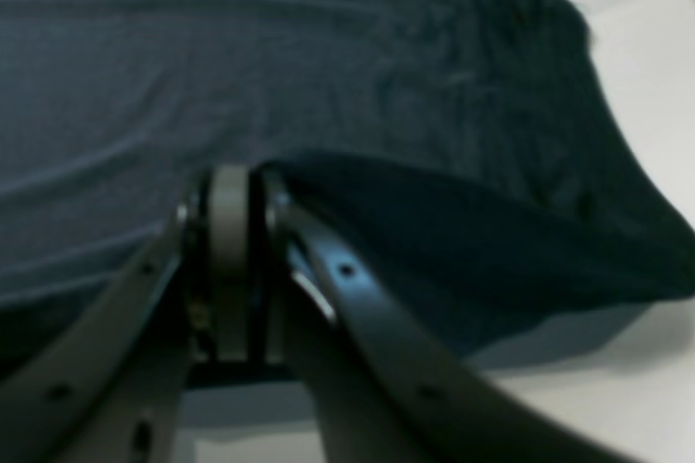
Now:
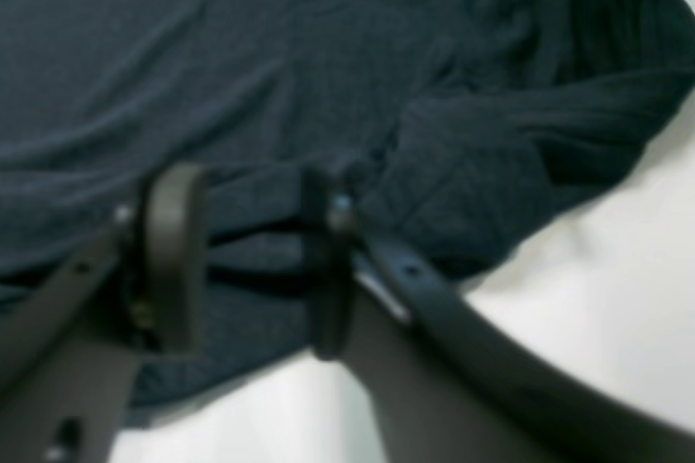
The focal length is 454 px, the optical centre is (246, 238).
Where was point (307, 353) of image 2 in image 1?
hidden
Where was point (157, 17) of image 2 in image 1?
[154, 61]
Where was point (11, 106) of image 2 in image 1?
[42, 139]
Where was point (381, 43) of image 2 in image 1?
[336, 67]
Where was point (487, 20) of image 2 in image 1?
[417, 43]
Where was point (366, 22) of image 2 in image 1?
[322, 52]
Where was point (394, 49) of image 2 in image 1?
[346, 71]
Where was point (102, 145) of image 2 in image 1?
[119, 163]
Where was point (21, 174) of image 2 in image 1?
[56, 191]
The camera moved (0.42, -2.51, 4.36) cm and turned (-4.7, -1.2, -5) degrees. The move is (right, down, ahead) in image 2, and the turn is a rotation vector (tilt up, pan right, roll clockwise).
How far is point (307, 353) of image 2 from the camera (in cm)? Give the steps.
In image 1: hidden, so can't triangulate
Depth by eye ≈ 15.9 cm
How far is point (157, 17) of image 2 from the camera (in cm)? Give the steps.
In image 1: (154, 61)
Lens distortion: small
With the camera's turn undone = (154, 61) rotated by (4.7, 1.2, 5) degrees = (179, 10)
Shift in x = 179 - 157 = 22 px
Pixels from centre = 179 - 246 = -67 px
Depth = (focal length · move right - pixels from centre · move ahead) / shift = (454 · 0.42 - (-67) · 4.36) / 22 = (190.68 - (-292.12)) / 22 = 482.8 / 22 = 21.9 cm
